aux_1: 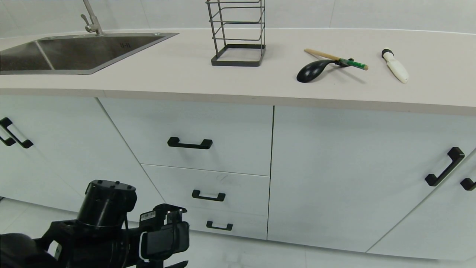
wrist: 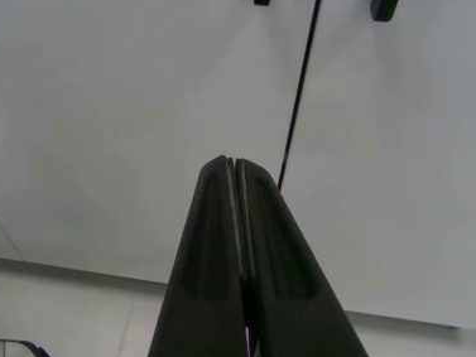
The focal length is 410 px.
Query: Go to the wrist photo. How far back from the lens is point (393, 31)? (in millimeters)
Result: Roughly 291 mm.
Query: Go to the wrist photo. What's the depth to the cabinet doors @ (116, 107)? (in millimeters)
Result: Roughly 368 mm.
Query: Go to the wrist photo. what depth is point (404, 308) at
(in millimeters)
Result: Roughly 611 mm.
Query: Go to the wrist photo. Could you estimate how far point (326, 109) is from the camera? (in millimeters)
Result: Roughly 347 mm.
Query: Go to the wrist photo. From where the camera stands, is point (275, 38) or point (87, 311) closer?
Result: Point (275, 38).
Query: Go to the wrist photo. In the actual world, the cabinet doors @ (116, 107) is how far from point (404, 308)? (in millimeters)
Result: Roughly 495 mm.
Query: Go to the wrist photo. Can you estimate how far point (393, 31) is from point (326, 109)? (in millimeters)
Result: Roughly 78 mm.
